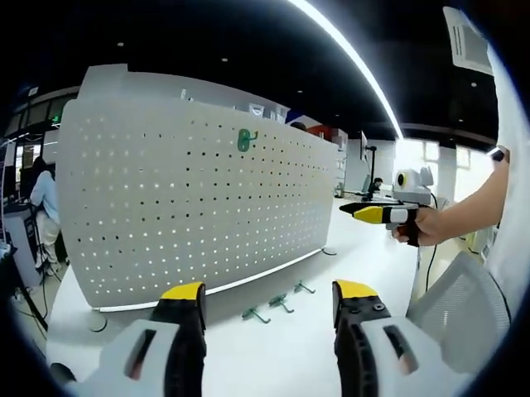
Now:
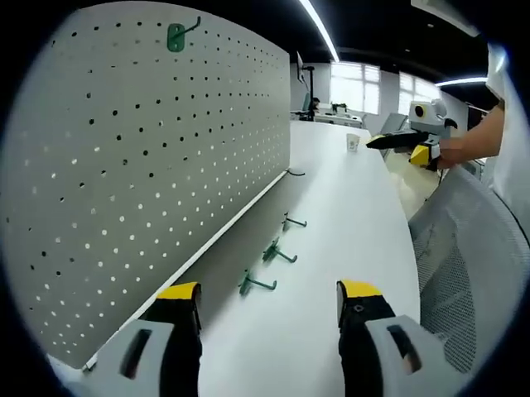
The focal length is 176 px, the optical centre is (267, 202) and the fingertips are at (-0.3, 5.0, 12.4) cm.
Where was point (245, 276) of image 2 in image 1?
[250, 308]
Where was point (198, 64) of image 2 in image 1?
[257, 160]
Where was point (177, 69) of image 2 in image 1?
[243, 163]
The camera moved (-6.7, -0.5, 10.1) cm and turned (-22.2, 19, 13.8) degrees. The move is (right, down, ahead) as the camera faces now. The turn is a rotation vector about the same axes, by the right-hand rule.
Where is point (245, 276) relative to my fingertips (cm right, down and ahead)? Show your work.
Same point in image 1: (250, 308)
Lens distortion: too large to triangulate
Depth by eye ≈ 21.9 cm
Right of the camera ≈ -3.0 cm
Down from the camera ≈ 9.9 cm
Offset = (right, down, depth) - fingertips = (-3.0, 9.9, 21.9) - (-0.3, 5.0, 12.4) = (-2.7, 4.9, 9.5) cm
Between the fingers? no
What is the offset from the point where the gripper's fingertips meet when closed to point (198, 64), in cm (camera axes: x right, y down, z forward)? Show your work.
Same point in image 1: (257, 160)
Lens distortion: too large to triangulate
Depth by eye ≈ 15.9 cm
Right of the camera ≈ -8.9 cm
Down from the camera ≈ -17.8 cm
Offset = (right, down, depth) - fingertips = (-8.9, -17.8, 15.9) - (-0.3, 5.0, 12.4) = (-8.6, -22.8, 3.5) cm
Between the fingers? no
